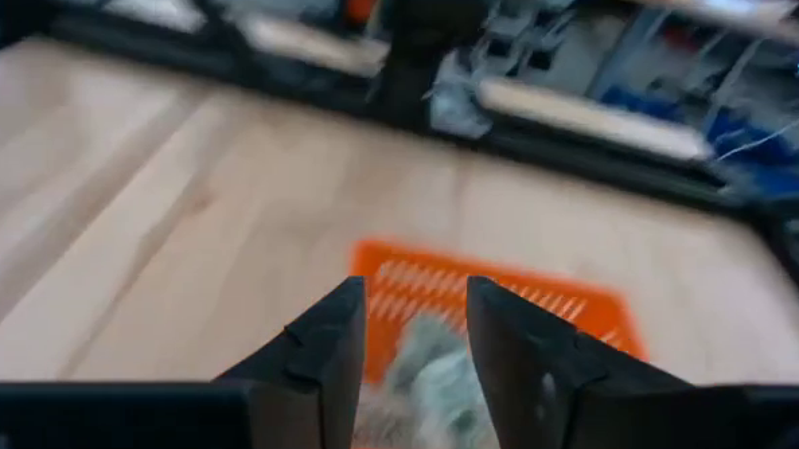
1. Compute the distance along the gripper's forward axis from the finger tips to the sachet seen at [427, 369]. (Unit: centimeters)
For the fingertips to be even with the sachet seen at [427, 369], the arm must advance 8.2 centimeters.
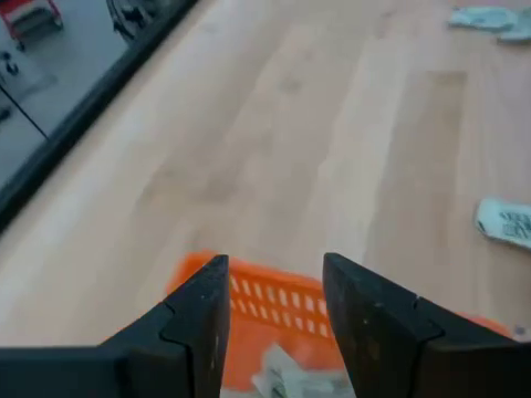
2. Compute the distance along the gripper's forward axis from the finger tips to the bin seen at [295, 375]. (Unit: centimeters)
For the fingertips to be even with the bin seen at [295, 375], the arm must advance 4.2 centimeters.
